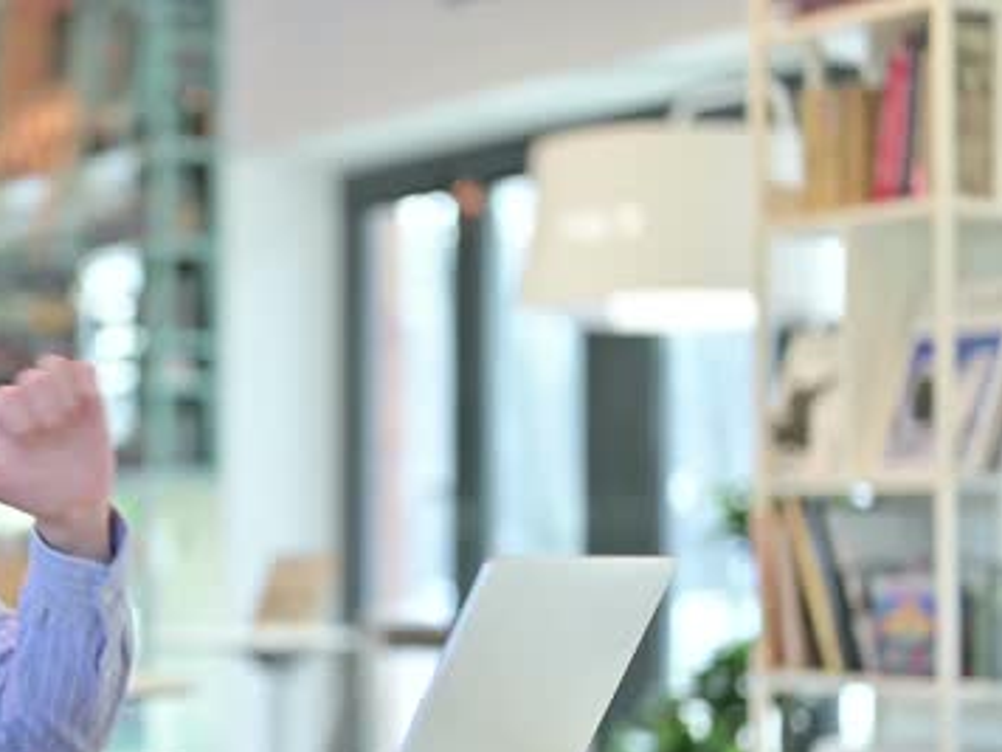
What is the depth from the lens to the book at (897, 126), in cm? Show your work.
Opposite edges: (903, 39), (891, 198)
Real size across the view ≈ 26.9 cm
Size in the image = √((903 - 891)² + (198 - 39)²) = 159 px
Focal length ≈ 2360 px
Depth = focal length · real size / size in the image = 2360 · 26.9 / 159 = 399.3 cm
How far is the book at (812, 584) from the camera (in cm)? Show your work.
Opposite edges: (796, 498), (841, 671)
Real size across the view ≈ 30.9 cm
Size in the image = √((841 - 796)² + (671 - 498)²) = 179 px
Depth = focal length · real size / size in the image = 2360 · 30.9 / 179 = 407.4 cm
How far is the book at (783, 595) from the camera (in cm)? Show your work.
Opposite edges: (757, 512), (795, 668)
Real size across the view ≈ 28.2 cm
Size in the image = √((795 - 757)² + (668 - 512)²) = 161 px
Depth = focal length · real size / size in the image = 2360 · 28.2 / 161 = 413.4 cm
